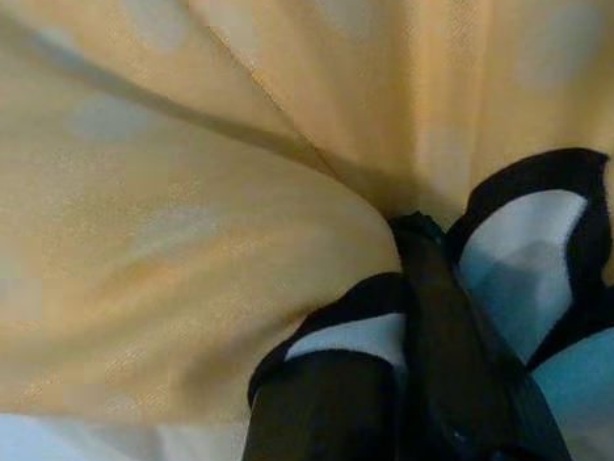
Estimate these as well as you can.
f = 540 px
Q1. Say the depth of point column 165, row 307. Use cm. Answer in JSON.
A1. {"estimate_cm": 7.4}

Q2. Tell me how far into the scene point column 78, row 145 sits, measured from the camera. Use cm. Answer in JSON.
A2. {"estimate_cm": 8.4}

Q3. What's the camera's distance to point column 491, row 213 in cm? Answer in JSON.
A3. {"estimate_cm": 8.1}

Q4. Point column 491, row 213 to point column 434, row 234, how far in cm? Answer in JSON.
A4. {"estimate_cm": 0.9}

